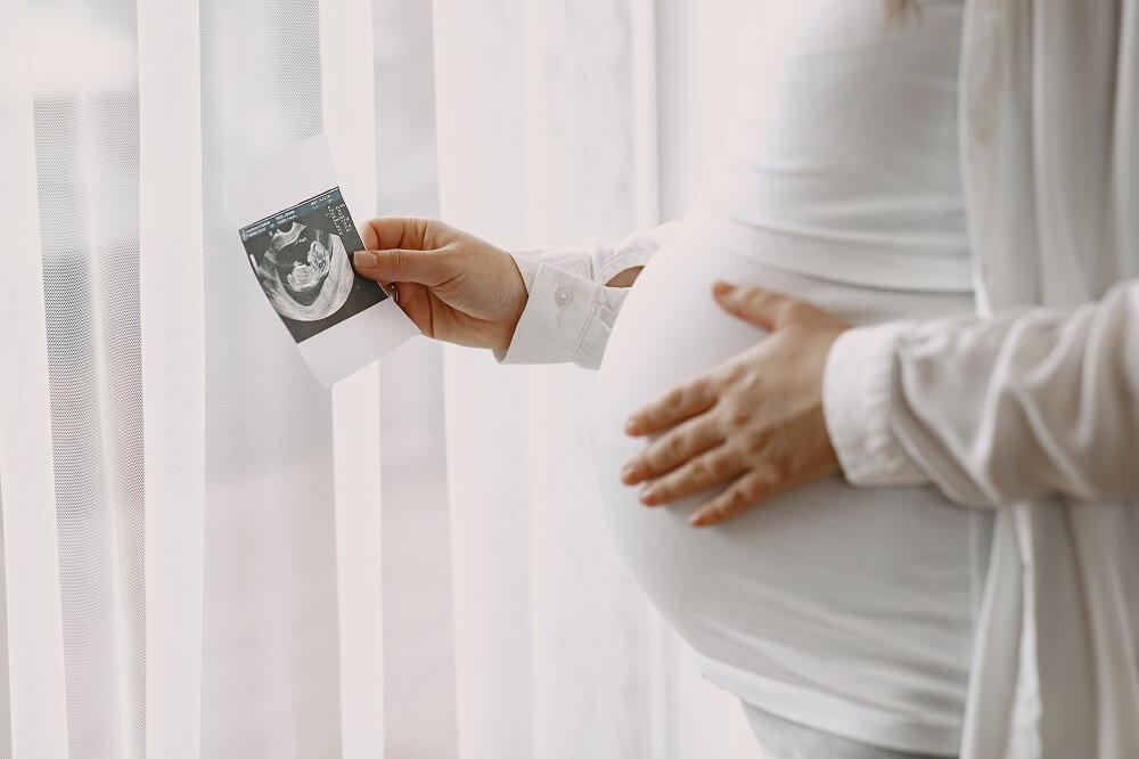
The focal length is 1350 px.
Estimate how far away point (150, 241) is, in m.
1.17
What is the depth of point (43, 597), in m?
1.14
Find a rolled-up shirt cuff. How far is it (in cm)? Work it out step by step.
Pixel: (866, 407)
Edge pixels: (857, 328), (875, 484)
Size in pixels = √((875 − 857)² + (484 − 328)²) = 157 px
Real size ≈ 8.9 cm
Distance = focal length × real size / size in pixels = 1350 × 8.9 / 157 = 76.5 cm
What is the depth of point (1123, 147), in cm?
77.0
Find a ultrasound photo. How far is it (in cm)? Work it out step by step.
Pixel: (310, 264)
Edge pixels: (289, 207), (333, 324)
Size in pixels = √((333 − 289)² + (324 − 207)²) = 125 px
Real size ≈ 9.4 cm
Distance = focal length × real size / size in pixels = 1350 × 9.4 / 125 = 101.5 cm
